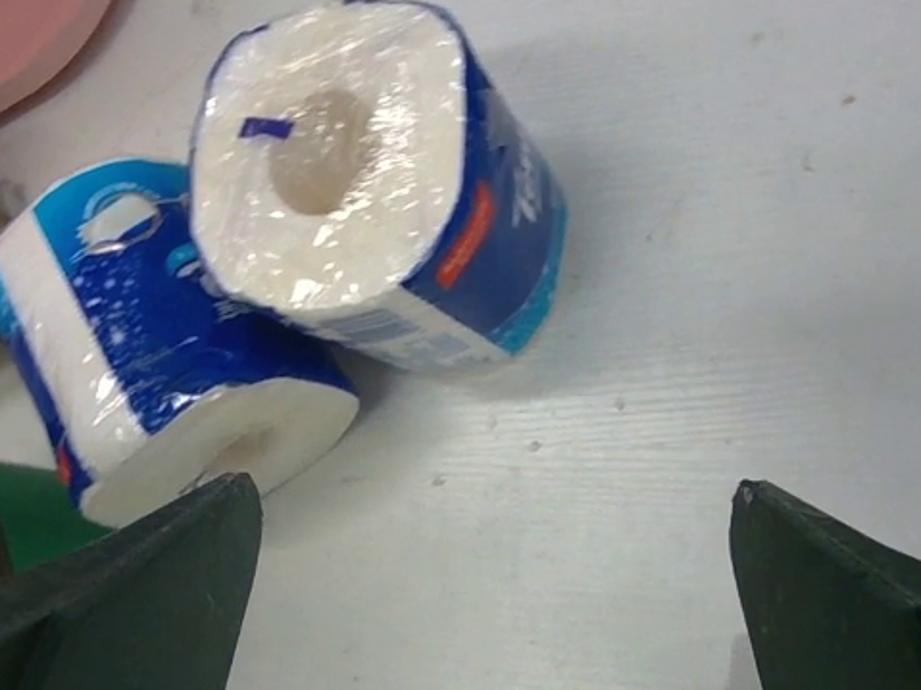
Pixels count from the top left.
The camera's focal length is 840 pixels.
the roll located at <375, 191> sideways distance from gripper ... 0.036 metres to the left.
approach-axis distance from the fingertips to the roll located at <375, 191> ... 0.123 metres.
